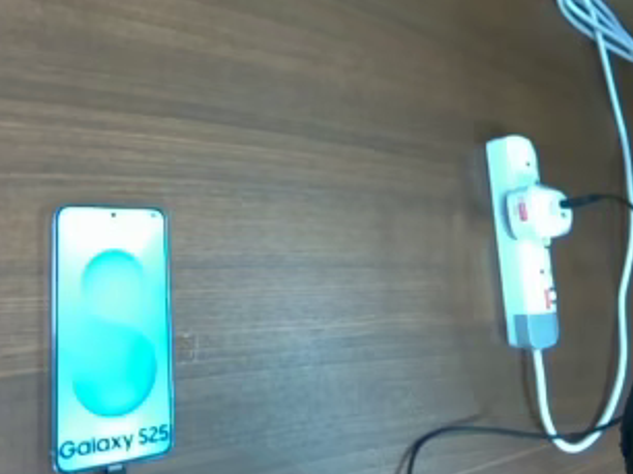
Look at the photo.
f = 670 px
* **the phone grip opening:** 2.7 inches
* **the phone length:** 5.6 inches
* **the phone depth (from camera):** 14.9 inches
